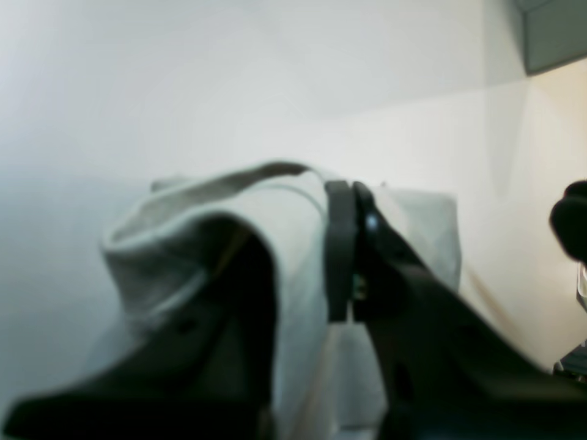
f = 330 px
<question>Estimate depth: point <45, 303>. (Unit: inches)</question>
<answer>5.7 inches.</answer>
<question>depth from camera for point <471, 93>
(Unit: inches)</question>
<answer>14.6 inches.</answer>
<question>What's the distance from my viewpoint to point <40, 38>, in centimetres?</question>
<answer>15.4 centimetres.</answer>
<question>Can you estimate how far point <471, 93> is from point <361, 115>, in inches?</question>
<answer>7.9 inches.</answer>
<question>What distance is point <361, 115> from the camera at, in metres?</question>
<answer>0.260 metres.</answer>
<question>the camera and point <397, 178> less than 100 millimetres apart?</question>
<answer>No.</answer>
